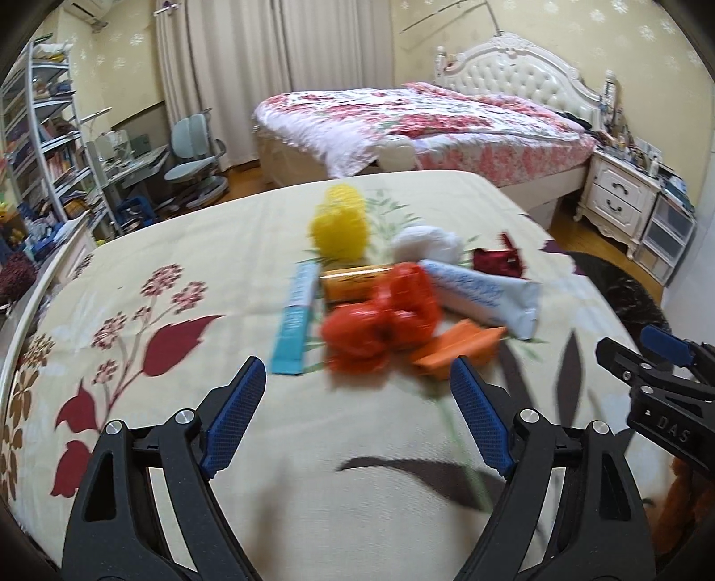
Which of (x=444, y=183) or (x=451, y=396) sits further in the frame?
(x=444, y=183)

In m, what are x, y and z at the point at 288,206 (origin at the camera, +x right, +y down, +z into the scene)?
(-0.091, -0.106, 0.337)

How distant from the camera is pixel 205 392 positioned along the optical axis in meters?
0.156

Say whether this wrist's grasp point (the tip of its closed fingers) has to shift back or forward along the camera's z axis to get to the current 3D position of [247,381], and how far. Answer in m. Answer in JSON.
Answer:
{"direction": "back", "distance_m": 0.033}

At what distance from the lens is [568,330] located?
17.1 centimetres

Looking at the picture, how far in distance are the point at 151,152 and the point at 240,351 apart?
8.723ft

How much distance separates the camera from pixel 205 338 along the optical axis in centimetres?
18.9

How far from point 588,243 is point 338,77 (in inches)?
110.29

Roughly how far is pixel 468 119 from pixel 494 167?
0.647ft

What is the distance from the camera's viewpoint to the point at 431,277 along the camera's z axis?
0.183 meters

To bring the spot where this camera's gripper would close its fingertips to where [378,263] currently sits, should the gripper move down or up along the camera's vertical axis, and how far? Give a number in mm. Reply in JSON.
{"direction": "up", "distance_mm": 56}

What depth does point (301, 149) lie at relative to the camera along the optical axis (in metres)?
0.872

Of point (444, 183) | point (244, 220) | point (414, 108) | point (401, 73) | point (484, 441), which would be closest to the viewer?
point (484, 441)

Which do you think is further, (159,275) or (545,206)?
(545,206)

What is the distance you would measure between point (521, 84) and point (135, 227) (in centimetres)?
303.7

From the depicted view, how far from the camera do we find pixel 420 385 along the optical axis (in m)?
0.154

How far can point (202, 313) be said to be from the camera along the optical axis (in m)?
0.208

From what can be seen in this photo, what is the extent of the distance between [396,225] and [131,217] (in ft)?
6.559

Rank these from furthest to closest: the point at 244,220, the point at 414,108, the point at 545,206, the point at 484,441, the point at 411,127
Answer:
1. the point at 545,206
2. the point at 414,108
3. the point at 411,127
4. the point at 244,220
5. the point at 484,441

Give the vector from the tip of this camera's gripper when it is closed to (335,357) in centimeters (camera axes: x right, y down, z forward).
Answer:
(-1.3, 0.6, 2.8)

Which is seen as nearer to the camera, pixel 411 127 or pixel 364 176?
pixel 364 176

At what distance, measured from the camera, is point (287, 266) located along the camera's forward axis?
0.245 meters

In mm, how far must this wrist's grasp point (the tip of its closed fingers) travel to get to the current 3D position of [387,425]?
44

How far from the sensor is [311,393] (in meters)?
0.155

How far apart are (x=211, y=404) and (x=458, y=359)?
0.323 ft

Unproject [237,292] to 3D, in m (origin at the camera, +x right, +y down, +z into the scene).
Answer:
(-0.106, 0.003, 0.226)

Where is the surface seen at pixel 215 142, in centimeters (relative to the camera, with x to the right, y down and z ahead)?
(-124.4, -127.2, 192.6)
